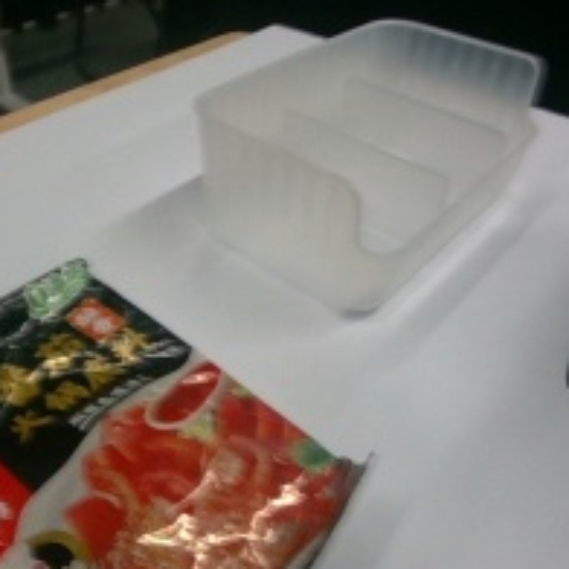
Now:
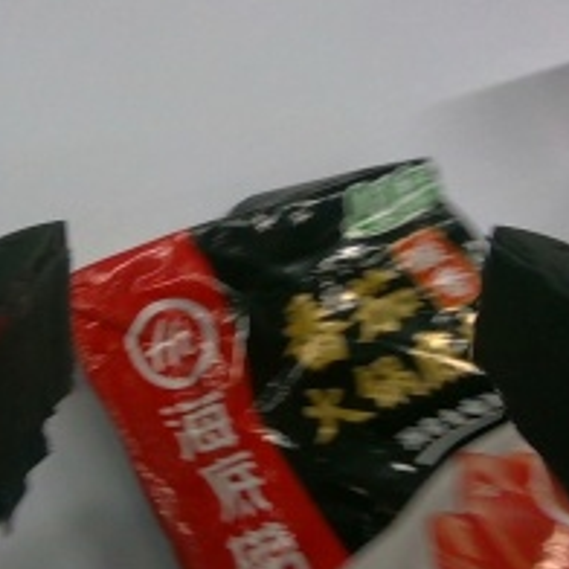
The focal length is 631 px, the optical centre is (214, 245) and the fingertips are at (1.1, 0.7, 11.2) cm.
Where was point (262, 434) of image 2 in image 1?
out of view
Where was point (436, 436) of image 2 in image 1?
[90, 413]
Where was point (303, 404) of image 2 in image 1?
[10, 426]
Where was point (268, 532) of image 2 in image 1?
out of view
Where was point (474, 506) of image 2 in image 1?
[111, 439]
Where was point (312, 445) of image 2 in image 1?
[16, 447]
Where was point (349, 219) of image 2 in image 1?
[33, 306]
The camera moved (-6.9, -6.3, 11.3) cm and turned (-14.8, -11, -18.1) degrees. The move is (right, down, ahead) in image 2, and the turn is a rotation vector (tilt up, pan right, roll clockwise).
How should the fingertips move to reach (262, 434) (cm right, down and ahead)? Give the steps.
In image 1: out of view, so can't triangulate
Depth ≈ 17.3 cm
Right of the camera = (x - centre x) × depth / focal length = (262 - 214) × 17.3 / 631 = 1.3 cm
Down from the camera = (y - centre y) × depth / focal length = (434 - 245) × 17.3 / 631 = 5.2 cm
Offset = (right, down, depth) - fingertips = (1.3, 5.2, 17.3) - (1.1, 0.7, 11.2) = (0.2, 4.5, 6.1) cm
Is that point where the fingertips would close? no
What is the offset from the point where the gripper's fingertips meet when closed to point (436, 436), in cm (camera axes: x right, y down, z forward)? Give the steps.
In image 1: (90, 413)
Lens distortion: small
Without the rotation = (90, 413) rotated by (14.8, 11, 18.1) degrees = (195, 221)
Parallax in x = 195 - 436 = -241 px
Pixels from centre = 195 - 214 = -19 px
Depth = (focal length × move right - pixels from centre × move ahead) / parallax = (631 × (-6.9) - (-19) × 11.3) / (-241) = (-4353.9 - (-214.7)) / (-241) = -4139.2 / (-241) = 17.2 cm
Right of the camera = (x - centre x) × depth / focal length = (436 - 214) × 17.2 / 631 = 6.1 cm
Down from the camera = (y - centre y) × depth / focal length = (436 - 245) × 17.2 / 631 = 5.2 cm
Offset = (right, down, depth) - fingertips = (6.1, 5.2, 17.2) - (1.1, 0.7, 11.2) = (5.0, 4.5, 6.0) cm
Is that point where the fingertips would close? no
